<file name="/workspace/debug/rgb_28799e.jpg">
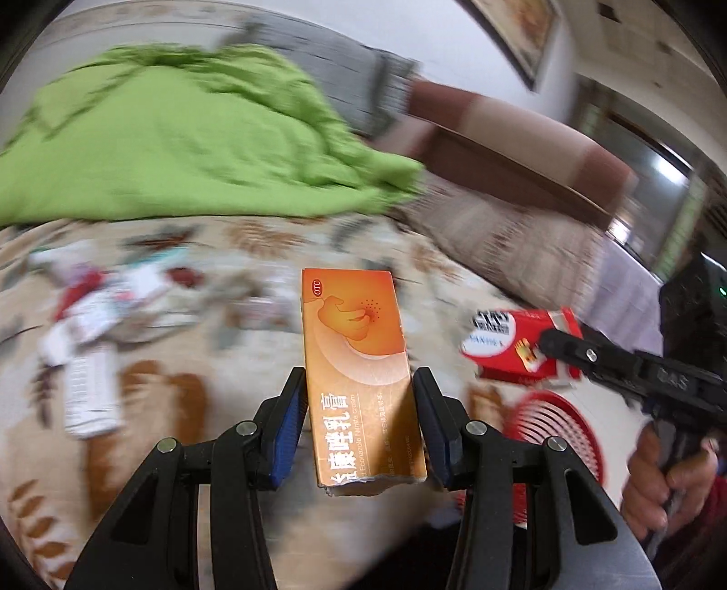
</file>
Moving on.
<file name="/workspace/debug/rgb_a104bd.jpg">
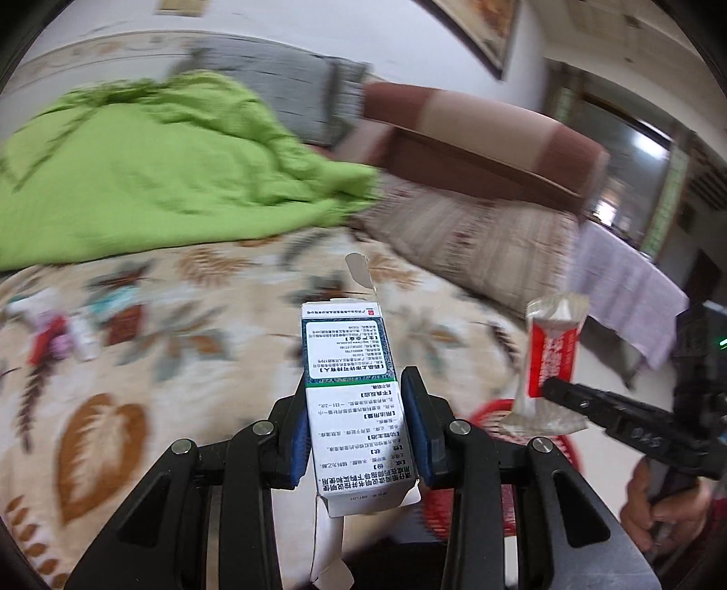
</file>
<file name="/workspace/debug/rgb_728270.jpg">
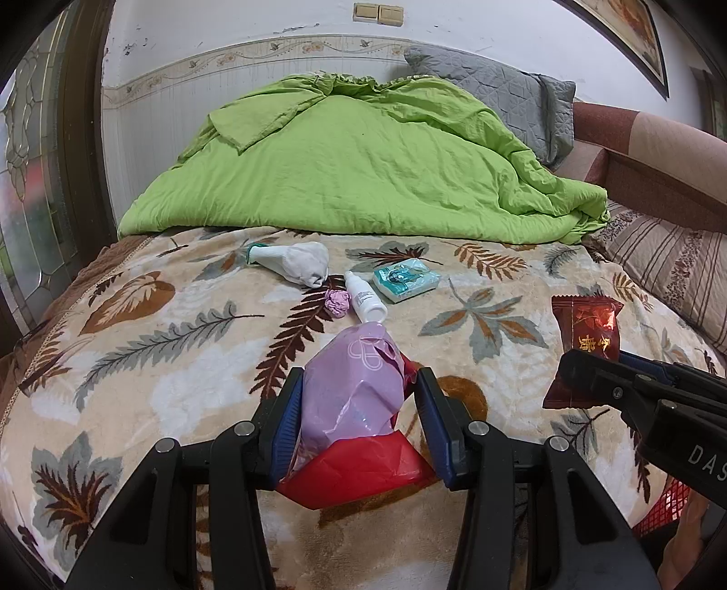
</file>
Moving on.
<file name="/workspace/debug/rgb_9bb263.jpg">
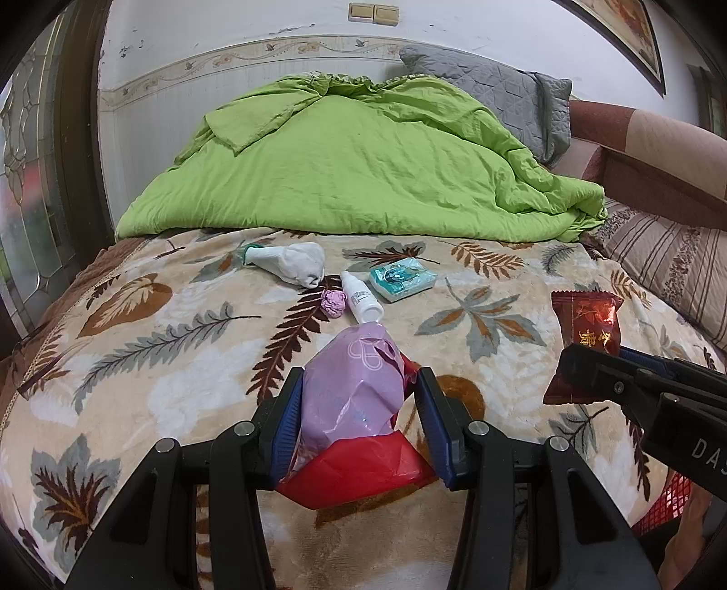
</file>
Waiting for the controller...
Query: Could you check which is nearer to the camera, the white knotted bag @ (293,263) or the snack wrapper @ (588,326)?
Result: snack wrapper
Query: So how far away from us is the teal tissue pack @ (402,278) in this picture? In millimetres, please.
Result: 346
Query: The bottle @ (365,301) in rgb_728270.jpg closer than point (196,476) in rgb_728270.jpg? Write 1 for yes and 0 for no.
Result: 0
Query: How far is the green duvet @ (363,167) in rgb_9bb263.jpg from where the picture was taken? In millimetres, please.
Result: 557
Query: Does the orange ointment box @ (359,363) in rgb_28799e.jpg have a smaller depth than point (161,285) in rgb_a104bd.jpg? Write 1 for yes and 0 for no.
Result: 1
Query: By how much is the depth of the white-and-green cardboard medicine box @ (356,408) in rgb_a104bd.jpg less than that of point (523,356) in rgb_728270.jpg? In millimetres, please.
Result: 169
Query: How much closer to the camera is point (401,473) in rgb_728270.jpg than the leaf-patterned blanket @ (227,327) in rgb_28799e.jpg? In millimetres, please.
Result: 206
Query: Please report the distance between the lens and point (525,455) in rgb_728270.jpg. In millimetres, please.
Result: 64
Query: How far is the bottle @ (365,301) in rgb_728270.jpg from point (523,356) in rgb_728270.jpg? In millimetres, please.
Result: 182
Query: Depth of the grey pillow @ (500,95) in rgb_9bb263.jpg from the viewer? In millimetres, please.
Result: 650
